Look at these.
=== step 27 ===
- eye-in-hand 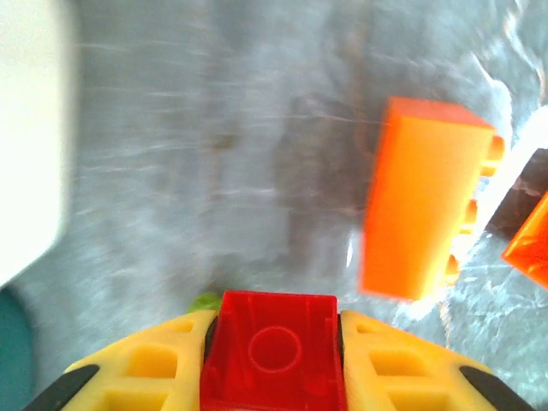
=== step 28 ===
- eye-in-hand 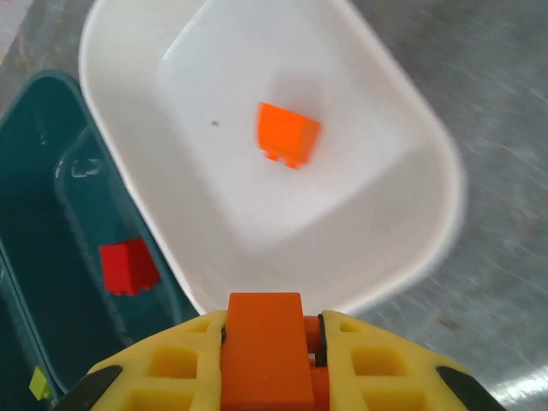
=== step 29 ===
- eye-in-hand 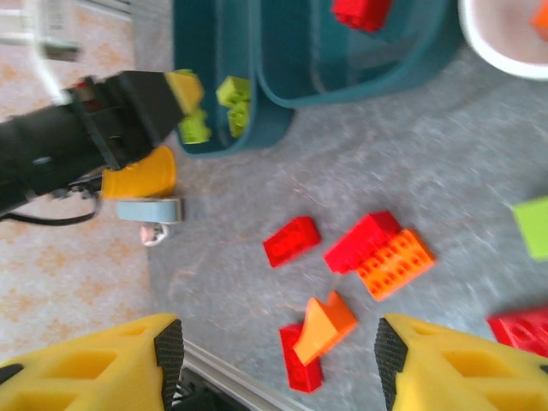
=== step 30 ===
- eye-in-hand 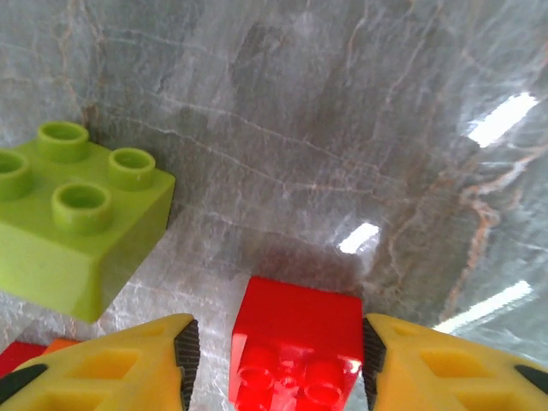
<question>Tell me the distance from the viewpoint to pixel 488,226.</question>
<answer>73 millimetres</answer>
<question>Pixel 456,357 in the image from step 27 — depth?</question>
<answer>66 millimetres</answer>
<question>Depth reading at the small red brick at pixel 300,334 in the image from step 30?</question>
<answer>78 millimetres</answer>
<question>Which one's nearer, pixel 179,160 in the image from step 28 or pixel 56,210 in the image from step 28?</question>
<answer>pixel 179,160 in the image from step 28</answer>
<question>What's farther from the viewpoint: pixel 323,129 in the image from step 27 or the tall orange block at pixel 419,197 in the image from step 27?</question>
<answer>pixel 323,129 in the image from step 27</answer>
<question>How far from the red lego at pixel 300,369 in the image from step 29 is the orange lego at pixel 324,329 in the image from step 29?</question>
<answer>76 millimetres</answer>
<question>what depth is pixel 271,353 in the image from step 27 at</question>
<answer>79 millimetres</answer>
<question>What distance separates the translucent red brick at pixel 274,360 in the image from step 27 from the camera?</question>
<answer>79 millimetres</answer>
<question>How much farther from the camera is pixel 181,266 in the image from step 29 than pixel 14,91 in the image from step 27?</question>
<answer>485 millimetres</answer>
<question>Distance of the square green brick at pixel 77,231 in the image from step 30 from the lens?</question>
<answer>57 millimetres</answer>
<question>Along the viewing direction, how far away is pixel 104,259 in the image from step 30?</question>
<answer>58 millimetres</answer>
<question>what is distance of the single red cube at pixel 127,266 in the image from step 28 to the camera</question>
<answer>266 millimetres</answer>
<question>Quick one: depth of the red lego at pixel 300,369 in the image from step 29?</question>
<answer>345 millimetres</answer>
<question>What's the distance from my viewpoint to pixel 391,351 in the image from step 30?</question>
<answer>70 millimetres</answer>
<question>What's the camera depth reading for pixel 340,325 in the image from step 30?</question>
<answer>81 millimetres</answer>
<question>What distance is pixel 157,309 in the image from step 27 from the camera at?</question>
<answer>164 millimetres</answer>
